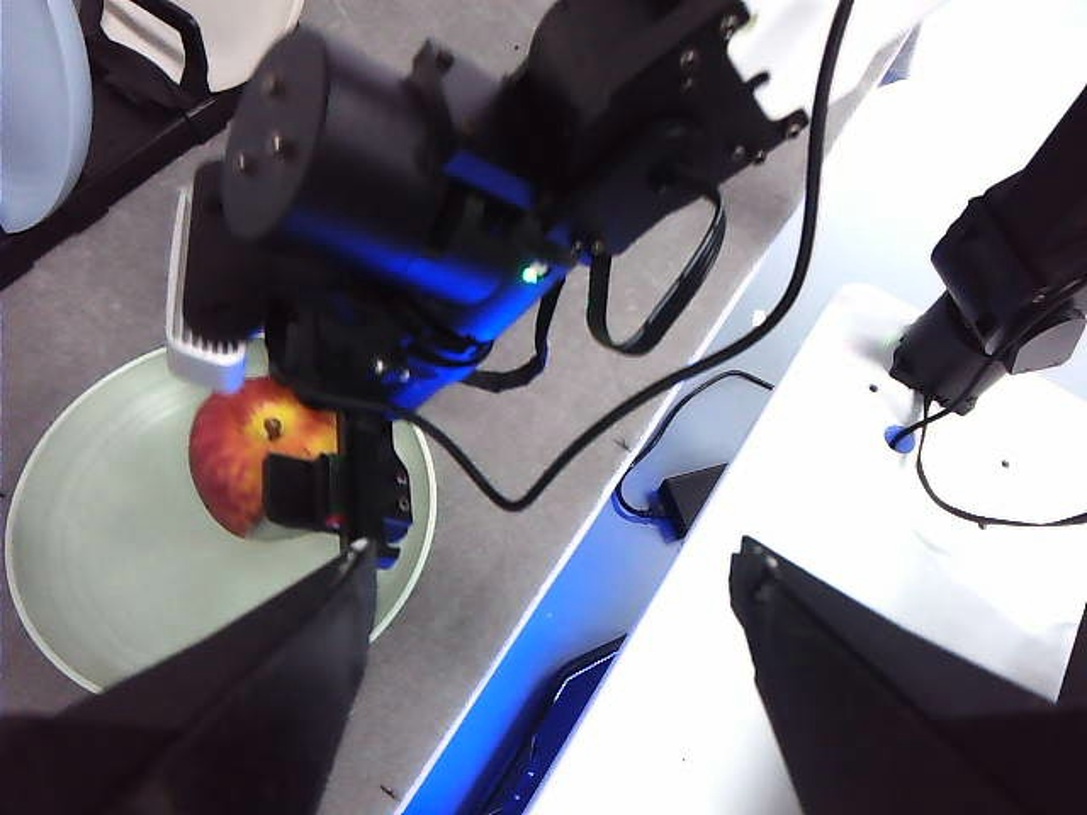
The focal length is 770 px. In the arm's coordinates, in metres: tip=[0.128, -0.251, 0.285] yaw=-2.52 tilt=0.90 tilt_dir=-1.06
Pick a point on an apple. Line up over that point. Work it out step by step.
Apple: at (262, 420)
Spot straight below the gripper: (481, 761)
Error right in the picture ≈ -0.105 m
Error up in the picture ≈ 0.126 m
Picture right, in the arm's axes = (cos(yaw), sin(yaw)) = (cos(-2.52), sin(-2.52)) = (-0.813, -0.582)
Picture up, in the arm's axes = (-sin(yaw), cos(yaw)) = (0.582, -0.813)
Move = error right × picture right + error up × picture up = -0.105 × (-0.813, -0.582) + 0.126 × (0.582, -0.813) = (0.159, -0.041) m
Target = tip + move = (0.128, -0.251) + (0.159, -0.041) = (0.287, -0.292) m
Length of the move = √(0.159² + (-0.041)²) = 0.164 m
Lined up before moving (within 0.02 m)? 0.164 ≥ 0.02, so no
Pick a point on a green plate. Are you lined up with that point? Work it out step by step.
Green plate: at (126, 573)
Spot straight below the gripper: (481, 761)
Error right in the picture ≈ -0.179 m
Error up in the picture ≈ 0.084 m
Picture right, in the arm's axes = (cos(yaw), sin(yaw)) = (cos(-2.52), sin(-2.52)) = (-0.813, -0.582)
Picture up, in the arm's axes = (-sin(yaw), cos(yaw)) = (0.582, -0.813)
Move = error right × picture right + error up × picture up = -0.179 × (-0.813, -0.582) + 0.084 × (0.582, -0.813) = (0.194, 0.036) m
Target = tip + move = (0.128, -0.251) + (0.194, 0.036) = (0.322, -0.215) m
Length of the move = √(0.194² + 0.036²) = 0.197 m
Lined up (within 0.02 m)? 0.197 ≥ 0.02, so no
